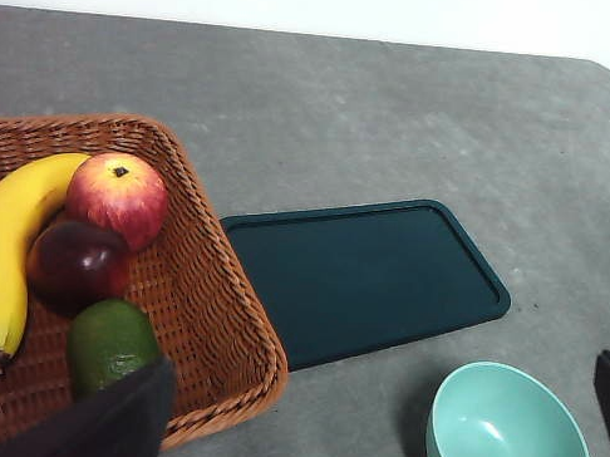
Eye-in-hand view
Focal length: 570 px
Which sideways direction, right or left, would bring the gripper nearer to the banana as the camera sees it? Left.
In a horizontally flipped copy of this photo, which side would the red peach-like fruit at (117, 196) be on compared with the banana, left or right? Left.
